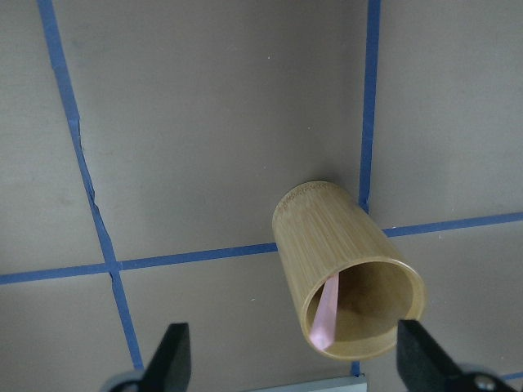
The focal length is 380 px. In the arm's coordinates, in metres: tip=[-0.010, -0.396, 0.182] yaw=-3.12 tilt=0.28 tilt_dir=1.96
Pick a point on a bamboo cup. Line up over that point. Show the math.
Bamboo cup: at (325, 236)
Going straight down, the gripper lands at: (254, 188)
Gap right in the picture ≈ 0.041 m
Gap up in the picture ≈ -0.006 m
Picture right, in the arm's axes = (cos(yaw), sin(yaw)) = (cos(-3.12), sin(-3.12)) = (-1.000, -0.022)
Picture up, in the arm's axes = (-sin(yaw), cos(yaw)) = (0.022, -1.000)
Move = gap right × picture right + gap up × picture up = 0.041 × (-1.000, -0.022) + (-0.006) × (0.022, -1.000) = (-0.041, 0.005) m
Goal = tip + move = (-0.010, -0.396) + (-0.041, 0.005) = (-0.051, -0.391) m
Distance to move = √((-0.041)² + 0.005²) = 0.041 m
Lined up before the move (within 0.02 m)? 0.041 ≥ 0.02, so no
